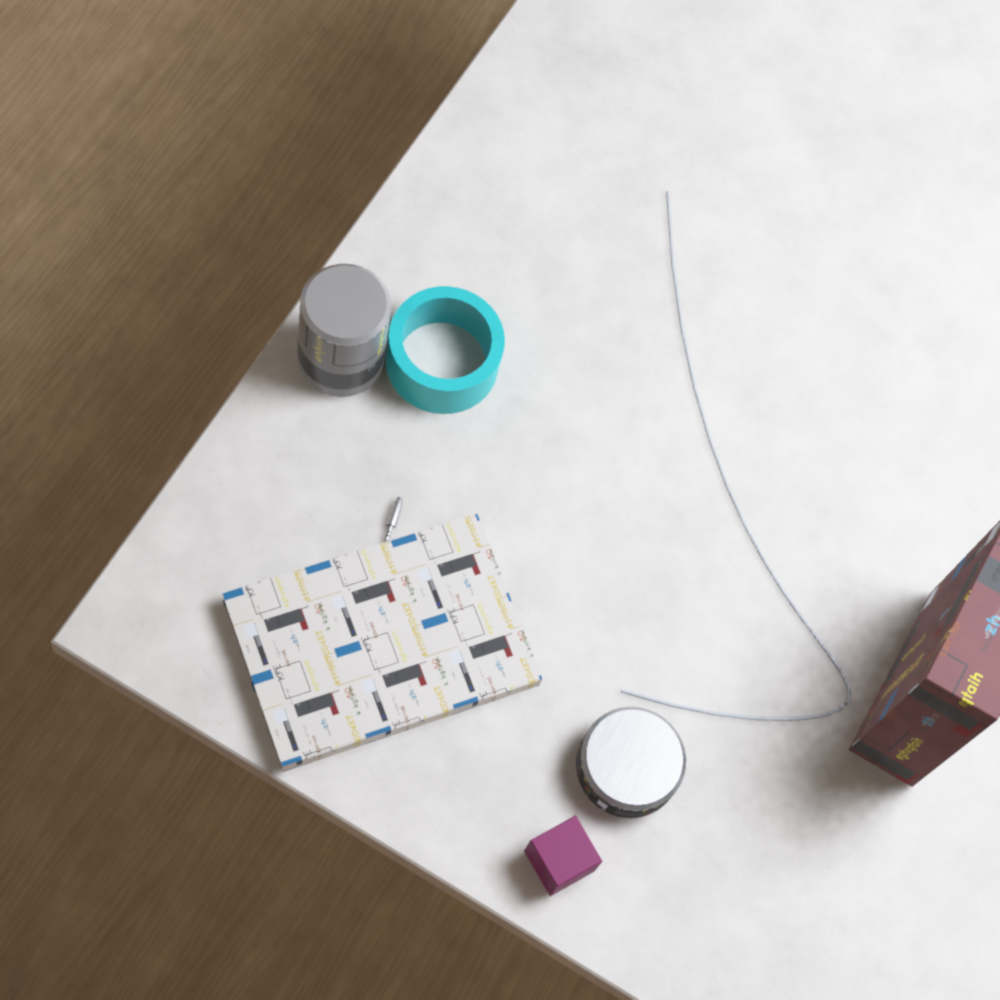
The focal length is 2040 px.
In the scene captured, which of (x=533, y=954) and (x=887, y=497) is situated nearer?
(x=887, y=497)

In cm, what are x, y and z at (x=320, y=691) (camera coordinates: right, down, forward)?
(-14.3, 15.2, 162.4)

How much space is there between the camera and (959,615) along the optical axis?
59.44 inches

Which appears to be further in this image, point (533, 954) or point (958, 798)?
point (533, 954)

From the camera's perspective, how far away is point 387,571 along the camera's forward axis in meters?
1.668

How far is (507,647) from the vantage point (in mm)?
1656

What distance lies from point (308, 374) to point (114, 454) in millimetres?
814

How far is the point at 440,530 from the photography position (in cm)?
168.7

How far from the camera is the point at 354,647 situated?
1.641 meters

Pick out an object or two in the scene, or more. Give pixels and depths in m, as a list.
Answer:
- can (343,329): 1.644 m

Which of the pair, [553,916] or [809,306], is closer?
[553,916]

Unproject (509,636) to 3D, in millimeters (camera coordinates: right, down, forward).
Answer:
(8, 111, 1660)

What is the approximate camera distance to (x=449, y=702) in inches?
64.31

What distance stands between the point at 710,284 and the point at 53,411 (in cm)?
99.0

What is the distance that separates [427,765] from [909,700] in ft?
1.259

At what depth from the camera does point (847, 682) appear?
5.567 feet

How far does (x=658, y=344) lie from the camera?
1796 mm

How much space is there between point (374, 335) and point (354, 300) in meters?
0.034
